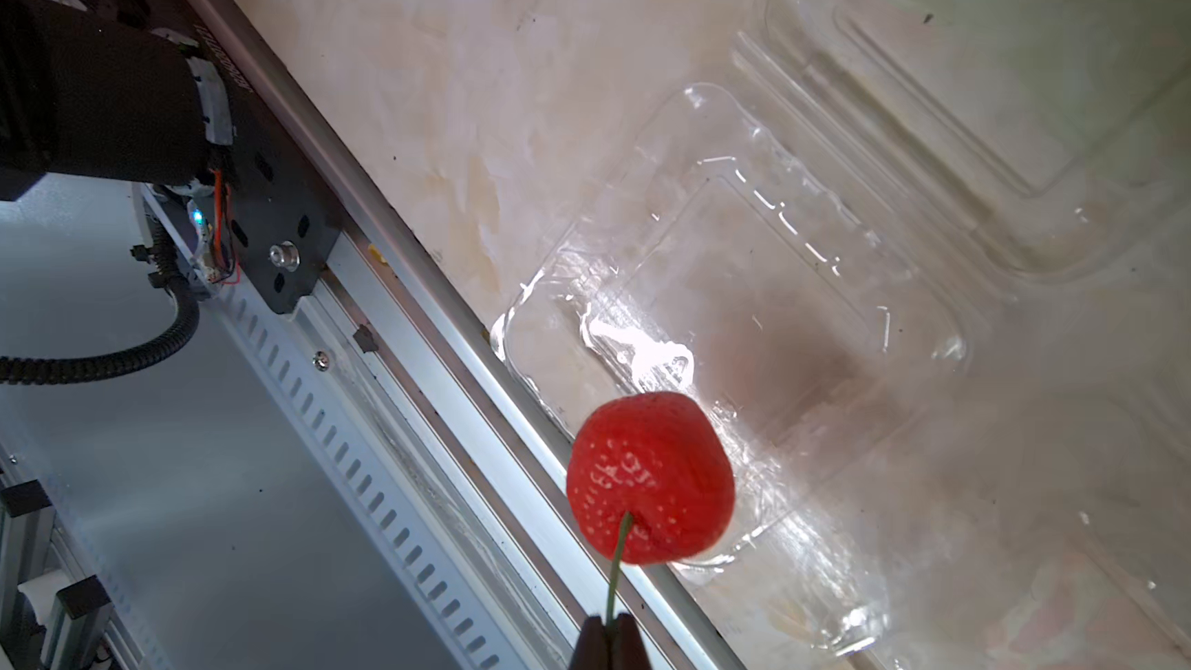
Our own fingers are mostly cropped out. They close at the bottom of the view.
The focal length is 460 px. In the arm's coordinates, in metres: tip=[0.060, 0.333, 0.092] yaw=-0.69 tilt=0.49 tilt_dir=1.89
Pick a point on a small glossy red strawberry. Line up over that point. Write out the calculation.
Small glossy red strawberry: pixel (616, 481)
Where the gripper would land: (695, 489)
Gap right in the picture ≈ -0.004 m
Gap up in the picture ≈ 0.027 m
Picture right, in the arm's axes = (cos(yaw), sin(yaw)) = (cos(-0.69), sin(-0.69)) = (0.771, -0.637)
Picture up, in the arm's axes = (-sin(yaw), cos(yaw)) = (0.637, 0.771)
Move = gap right · picture right + gap up · picture up = -0.004 · (0.771, -0.637) + 0.027 · (0.637, 0.771) = (0.014, 0.023) m
New position = tip + move = (0.060, 0.333) + (0.014, 0.023) = (0.074, 0.356) m
Length of the move = √(0.014² + 0.023²) = 0.027 m
Lined up before the move (within 0.02 m)? 0.027 ≥ 0.02, so no
